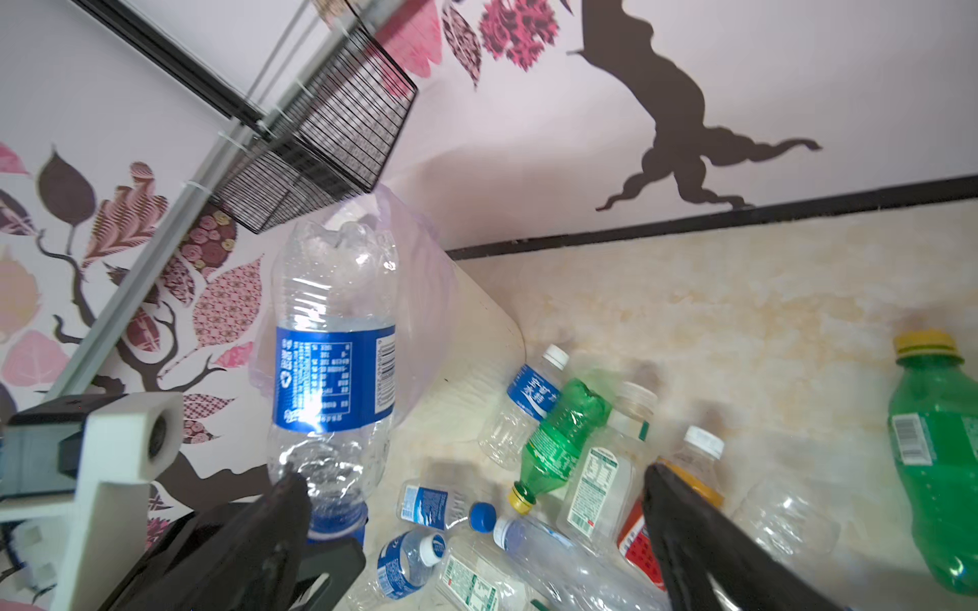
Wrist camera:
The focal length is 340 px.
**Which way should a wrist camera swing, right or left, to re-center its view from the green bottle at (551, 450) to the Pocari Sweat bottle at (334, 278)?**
left

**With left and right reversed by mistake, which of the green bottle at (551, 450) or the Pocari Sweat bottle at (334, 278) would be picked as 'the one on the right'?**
the Pocari Sweat bottle

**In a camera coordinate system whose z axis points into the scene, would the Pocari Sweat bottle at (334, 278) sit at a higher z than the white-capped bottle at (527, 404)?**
no

